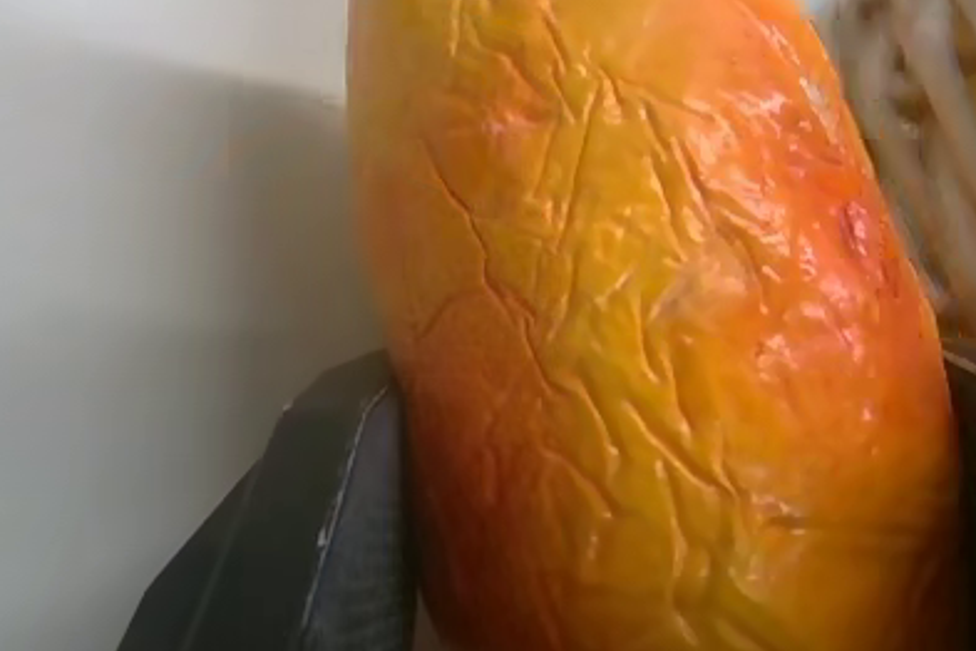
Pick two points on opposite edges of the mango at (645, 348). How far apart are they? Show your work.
Real size ≈ 4.4 cm
Endpoints: (403, 393), (925, 297)
Apparent size = √((925 − 403)² + (393 − 297)²) = 531 px
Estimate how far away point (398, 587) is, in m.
0.075
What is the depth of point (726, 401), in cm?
6.8
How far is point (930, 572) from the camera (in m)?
0.073
